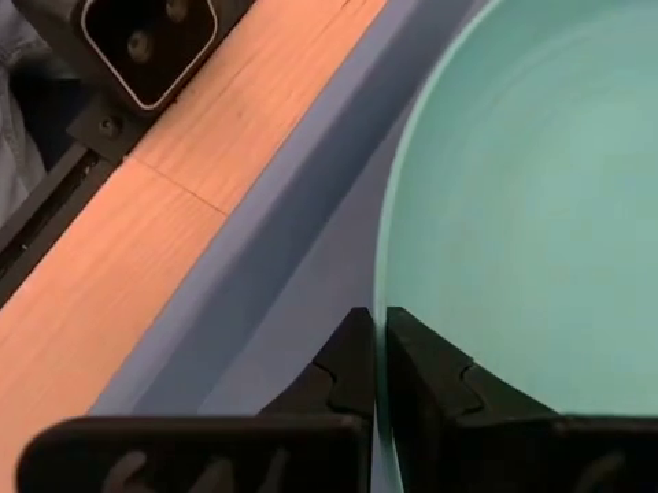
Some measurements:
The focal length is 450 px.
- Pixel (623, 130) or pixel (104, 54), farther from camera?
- Pixel (623, 130) is further.
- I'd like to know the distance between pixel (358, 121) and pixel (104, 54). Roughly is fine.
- 3 inches or so.
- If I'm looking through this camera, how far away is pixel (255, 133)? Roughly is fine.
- Estimated at 6 inches.
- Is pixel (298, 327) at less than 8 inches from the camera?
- Yes.
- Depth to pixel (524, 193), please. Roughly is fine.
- Somewhere near 5 inches.
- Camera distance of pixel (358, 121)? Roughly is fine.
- Roughly 6 inches from the viewpoint.
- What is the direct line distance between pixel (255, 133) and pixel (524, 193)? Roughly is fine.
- Approximately 4 inches.
